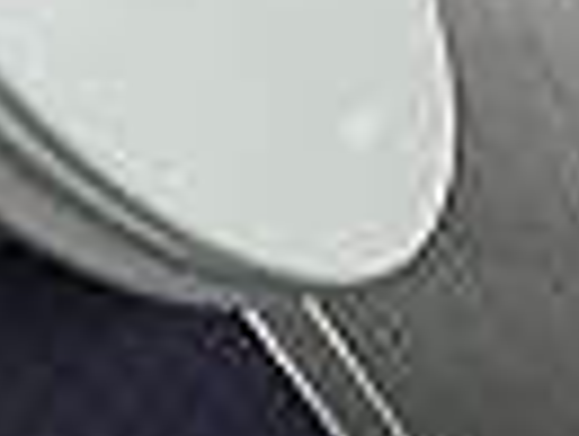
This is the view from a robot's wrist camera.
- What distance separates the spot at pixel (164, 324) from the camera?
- 981 mm.
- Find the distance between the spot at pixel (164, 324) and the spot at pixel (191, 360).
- 65 mm.
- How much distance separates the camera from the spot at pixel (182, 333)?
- 1006 mm.
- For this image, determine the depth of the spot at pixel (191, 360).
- 1010 mm.
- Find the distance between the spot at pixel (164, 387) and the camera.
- 971 mm.
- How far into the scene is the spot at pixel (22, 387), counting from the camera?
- 826 mm.
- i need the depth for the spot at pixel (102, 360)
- 906 mm.
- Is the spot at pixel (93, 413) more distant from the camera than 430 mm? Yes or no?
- Yes.
